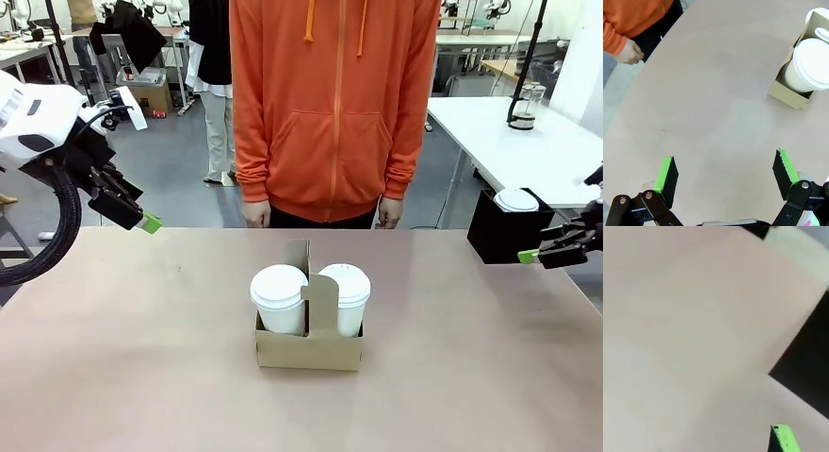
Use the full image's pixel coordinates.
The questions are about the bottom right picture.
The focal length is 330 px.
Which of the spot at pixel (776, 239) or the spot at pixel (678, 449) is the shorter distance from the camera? spot at pixel (678, 449)
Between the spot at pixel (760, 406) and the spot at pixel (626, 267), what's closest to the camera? spot at pixel (760, 406)
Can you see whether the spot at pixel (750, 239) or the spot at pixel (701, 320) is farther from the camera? spot at pixel (750, 239)
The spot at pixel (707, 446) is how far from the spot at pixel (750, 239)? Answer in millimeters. 257
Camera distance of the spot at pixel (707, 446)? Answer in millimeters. 281
